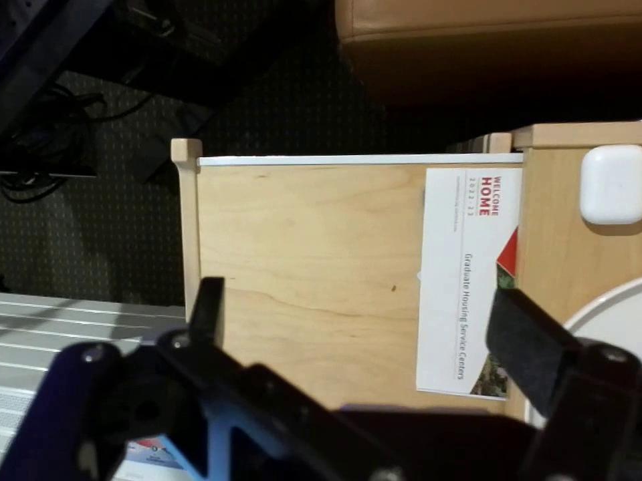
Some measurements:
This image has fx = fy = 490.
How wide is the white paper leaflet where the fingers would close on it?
It's about 71 mm across.
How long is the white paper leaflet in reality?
218 mm.
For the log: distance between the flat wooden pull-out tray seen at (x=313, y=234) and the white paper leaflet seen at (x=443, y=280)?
Roughly 133 mm.
